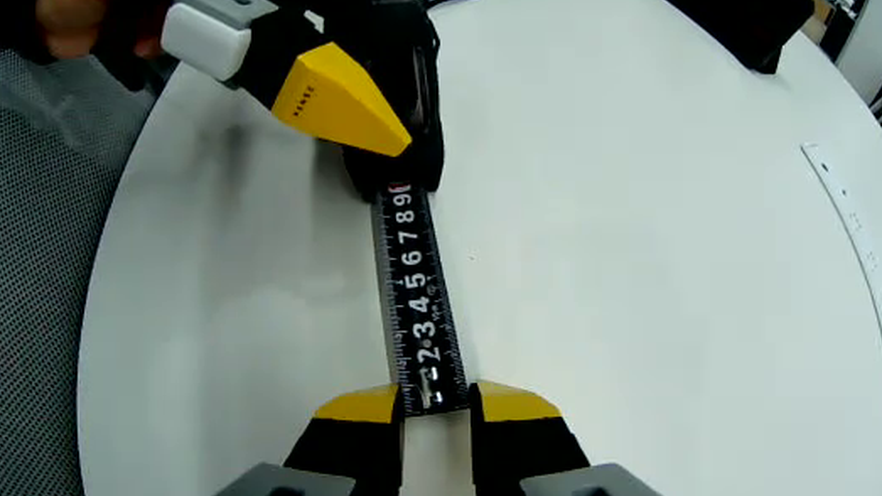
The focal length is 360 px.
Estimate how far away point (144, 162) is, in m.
0.207
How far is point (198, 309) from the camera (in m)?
0.146
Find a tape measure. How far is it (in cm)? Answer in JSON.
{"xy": [425, 358], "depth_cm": 11.7}
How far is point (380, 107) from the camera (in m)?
0.118
